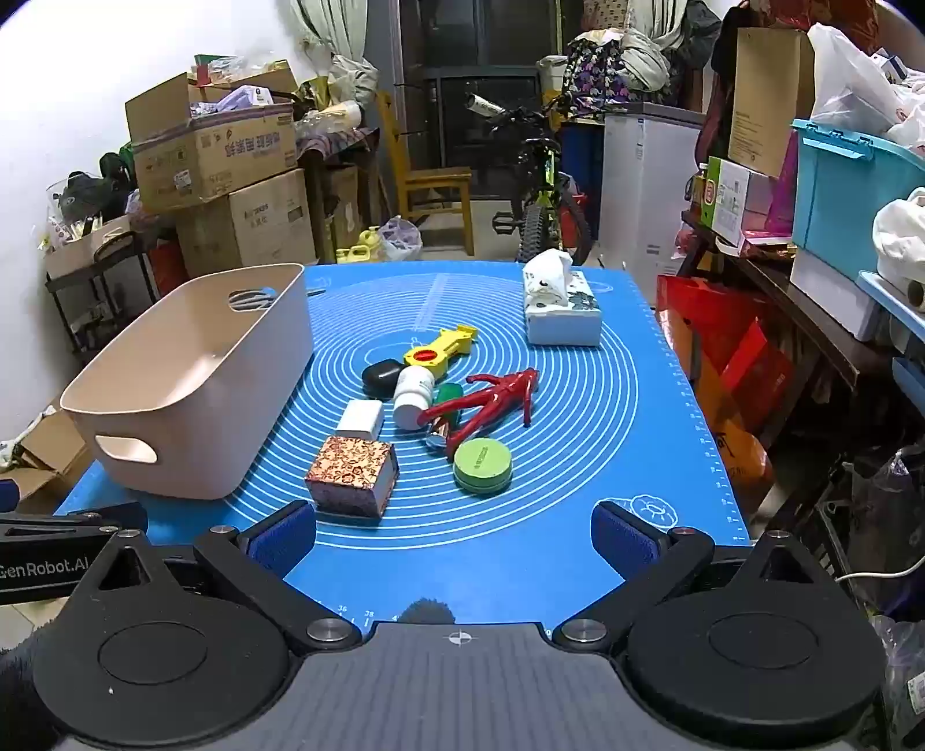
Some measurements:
Query: Find the green round tin. Give the pixel, then the depth in millimetres.
Result: column 483, row 465, 347 mm
Query: What distance is the white block at column 360, row 420 from the camera at? No need to be exact. Answer in a sentence.
Result: The distance between the lens and the white block at column 360, row 420 is 392 mm.
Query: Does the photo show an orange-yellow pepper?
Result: no
Query: Point to the tissue box, then give the depth in millimetres.
Result: column 561, row 312, 496 mm
Query: Can you tell how far the white bottle is from the camera? No need to be exact. Answer in a sentence.
Result: The white bottle is at a depth of 400 mm.
